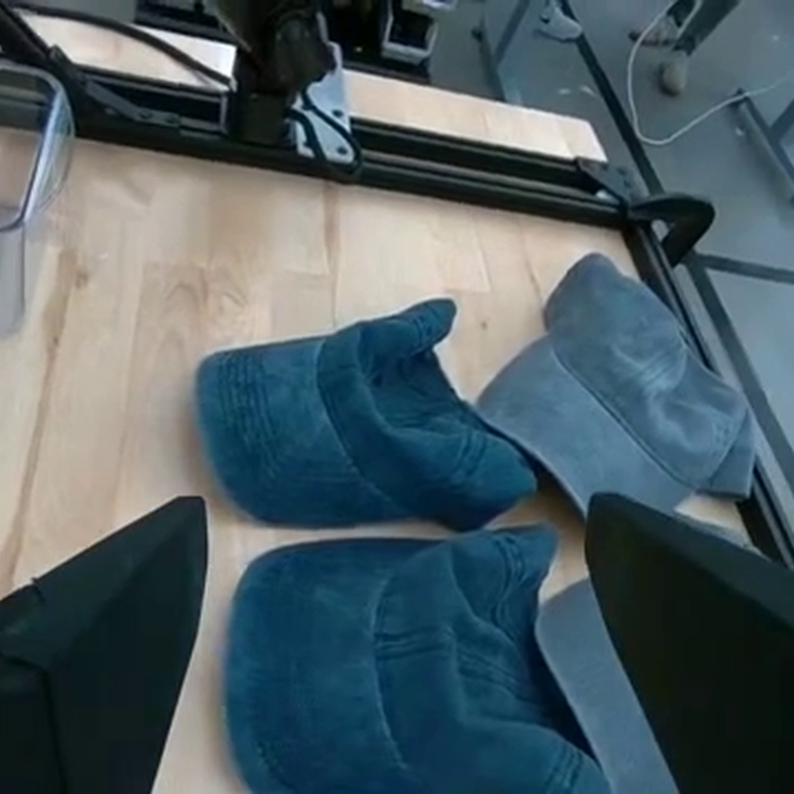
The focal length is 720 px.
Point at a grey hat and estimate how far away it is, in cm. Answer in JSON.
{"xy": [607, 400], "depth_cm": 48.7}
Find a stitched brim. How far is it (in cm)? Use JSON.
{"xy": [537, 406], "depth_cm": 48.1}
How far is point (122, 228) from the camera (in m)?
0.538
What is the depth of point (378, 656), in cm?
34.7
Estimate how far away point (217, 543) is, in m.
0.413
